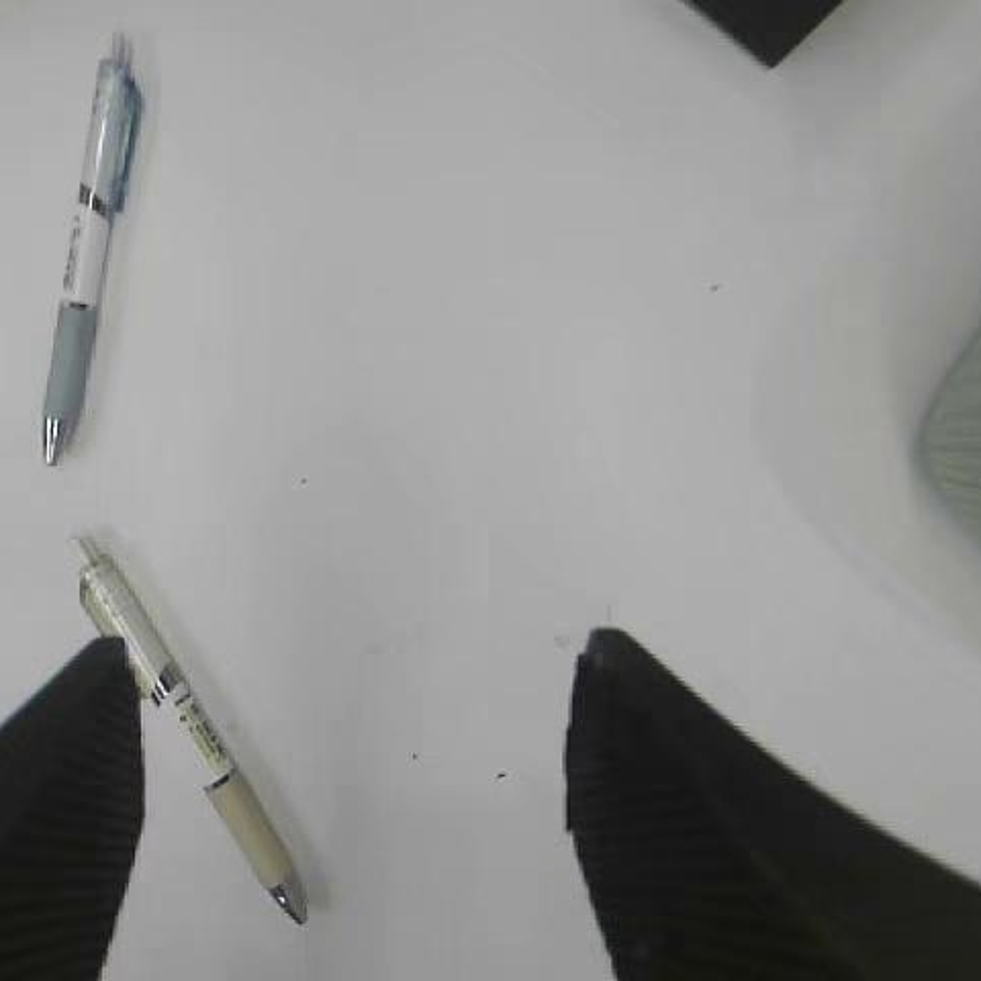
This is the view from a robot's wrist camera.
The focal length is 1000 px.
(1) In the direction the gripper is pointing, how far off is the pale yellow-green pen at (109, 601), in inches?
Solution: 7.3in.
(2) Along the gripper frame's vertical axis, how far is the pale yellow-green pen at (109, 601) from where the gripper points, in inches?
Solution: Down: 4.3in.
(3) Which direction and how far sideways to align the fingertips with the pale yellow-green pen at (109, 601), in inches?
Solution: Left: 3.1in.
